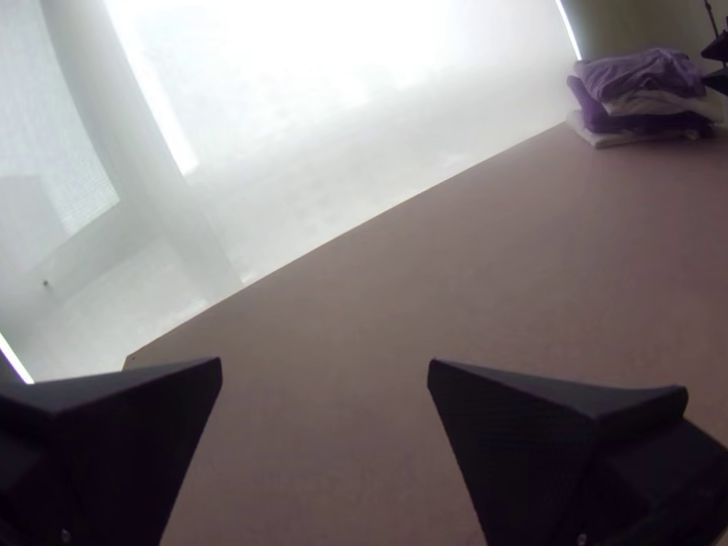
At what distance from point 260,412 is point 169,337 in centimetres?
24.5

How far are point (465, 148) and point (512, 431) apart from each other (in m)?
0.838

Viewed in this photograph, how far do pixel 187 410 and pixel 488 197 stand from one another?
43.9cm

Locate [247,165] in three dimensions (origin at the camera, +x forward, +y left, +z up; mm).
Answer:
(612, 217, 206)

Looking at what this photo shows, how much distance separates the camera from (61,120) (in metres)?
0.418

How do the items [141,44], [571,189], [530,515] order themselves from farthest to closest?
[141,44] > [571,189] > [530,515]

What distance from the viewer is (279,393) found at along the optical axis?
253 millimetres

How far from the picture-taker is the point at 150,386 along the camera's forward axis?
0.204 feet

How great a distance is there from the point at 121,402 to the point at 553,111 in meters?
1.193

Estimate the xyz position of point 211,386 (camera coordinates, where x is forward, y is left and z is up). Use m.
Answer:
(0.092, 0.044, -0.034)

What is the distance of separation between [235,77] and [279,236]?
1.087 ft

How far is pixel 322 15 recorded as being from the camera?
1.888 feet

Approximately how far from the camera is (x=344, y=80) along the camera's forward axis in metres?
0.639

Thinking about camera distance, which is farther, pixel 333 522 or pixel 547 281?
pixel 547 281

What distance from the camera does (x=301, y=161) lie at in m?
0.654

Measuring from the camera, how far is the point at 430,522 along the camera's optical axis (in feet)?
0.447

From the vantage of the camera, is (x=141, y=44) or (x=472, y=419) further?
(x=141, y=44)

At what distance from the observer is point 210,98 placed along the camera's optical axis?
0.545m

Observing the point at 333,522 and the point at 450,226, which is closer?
the point at 333,522

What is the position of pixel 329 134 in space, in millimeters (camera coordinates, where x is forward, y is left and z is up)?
(661, 65, 278)

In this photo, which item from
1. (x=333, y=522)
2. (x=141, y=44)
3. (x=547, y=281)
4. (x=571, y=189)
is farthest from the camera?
(x=141, y=44)

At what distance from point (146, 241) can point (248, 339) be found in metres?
0.393

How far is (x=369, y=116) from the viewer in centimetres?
68.3
